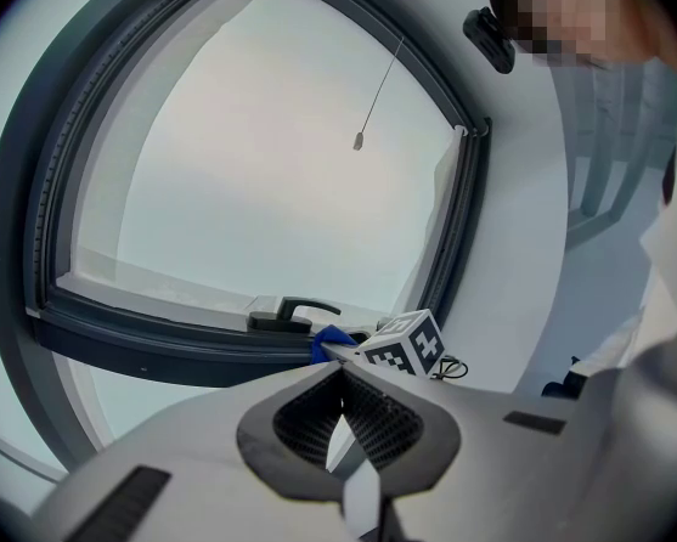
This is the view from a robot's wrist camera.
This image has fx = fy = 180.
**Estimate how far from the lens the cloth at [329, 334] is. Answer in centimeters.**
Its depth is about 30.5 cm.

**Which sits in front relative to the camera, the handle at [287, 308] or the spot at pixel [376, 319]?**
It's the handle at [287, 308].

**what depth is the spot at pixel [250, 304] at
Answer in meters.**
Approximately 0.308 m.

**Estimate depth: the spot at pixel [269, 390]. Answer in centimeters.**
I'd estimate 7.4 cm.

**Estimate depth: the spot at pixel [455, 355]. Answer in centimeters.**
It's roughly 44.1 cm from the lens.

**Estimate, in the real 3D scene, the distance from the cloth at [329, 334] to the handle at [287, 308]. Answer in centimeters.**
Roughly 8.7 cm.

